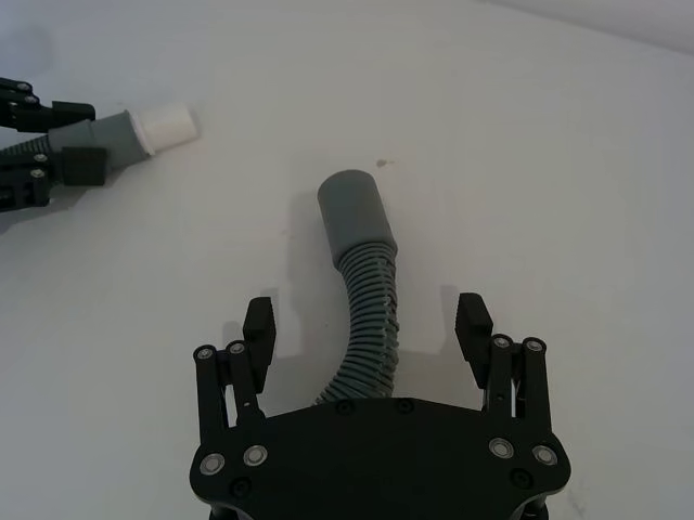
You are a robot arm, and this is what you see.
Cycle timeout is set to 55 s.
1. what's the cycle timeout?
55 s
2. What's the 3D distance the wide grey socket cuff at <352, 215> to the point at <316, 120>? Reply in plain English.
Taking depth into account, the wide grey socket cuff at <352, 215> and the point at <316, 120> are 8 centimetres apart.
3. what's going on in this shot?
An open black gripper is over a grey corrugated hose on a white surface, while another gripper at the left holds a similar grey piece with a white end.
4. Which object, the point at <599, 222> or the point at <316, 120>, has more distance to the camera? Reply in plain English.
Of the point at <599, 222> and the point at <316, 120>, the one farther from the camera is the point at <316, 120>.
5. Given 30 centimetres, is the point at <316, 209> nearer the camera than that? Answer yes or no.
Yes
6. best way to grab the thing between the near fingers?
Close both fingers gently on its sides, without squeezing hard enough to crush the flexible ribbed part.
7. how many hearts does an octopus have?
An octopus has three hearts.
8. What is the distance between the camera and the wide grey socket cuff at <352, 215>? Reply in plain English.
The estimated depth of the wide grey socket cuff at <352, 215> from the camera is 15 centimetres.
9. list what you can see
Two black grippers, a grey ribbed hose with a smooth end, another grey hose end with a white tip, and a white surface.
